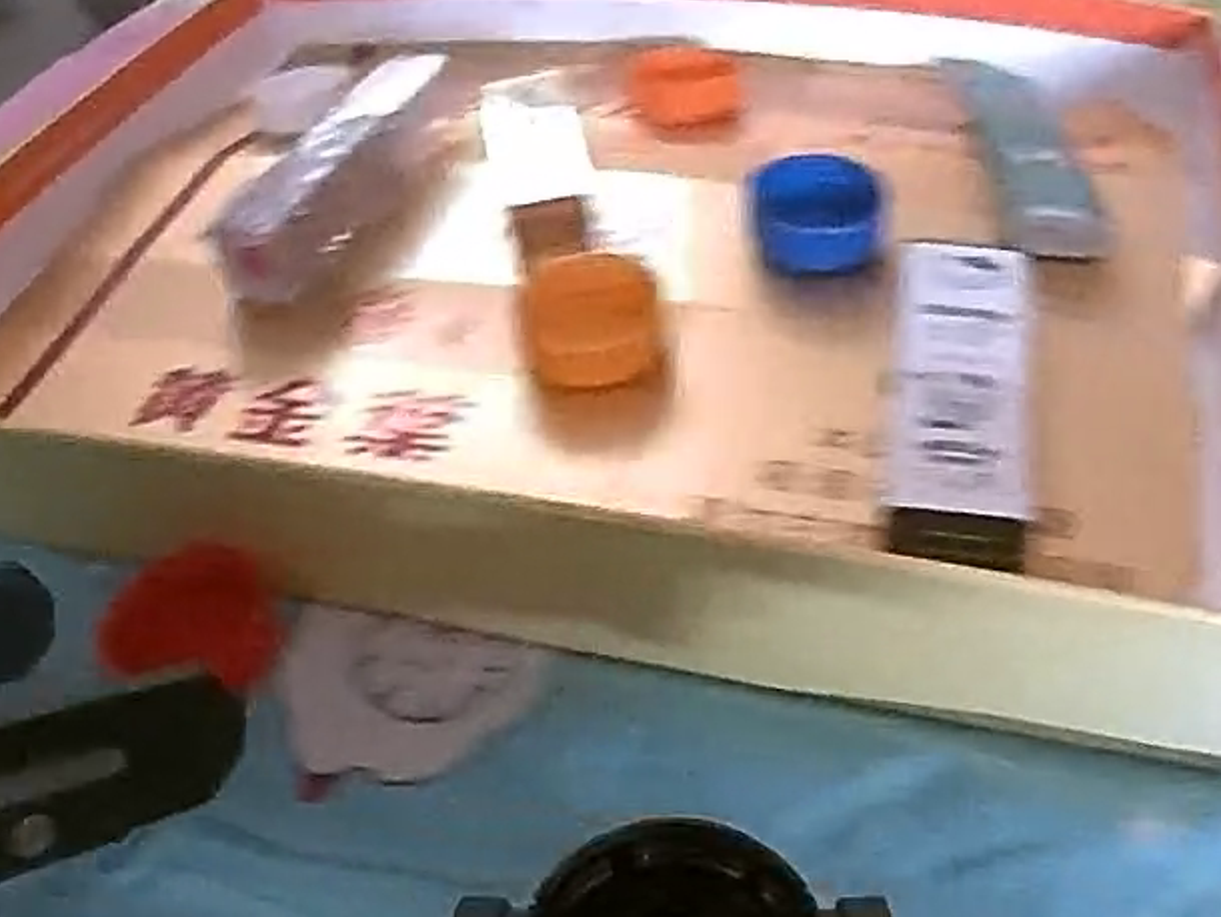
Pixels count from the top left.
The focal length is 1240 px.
In the photo, the blue cap located at (809,205) appears, relative to the shallow orange-rimmed box located at (431,485), more to the right.
Pushing the blue cap located at (809,205) to the shallow orange-rimmed box located at (431,485) moves it, in depth from the camera, closer
Considering only the image's vertical axis, the way the shallow orange-rimmed box located at (431,485) lies from the blue cap located at (809,205) is down.
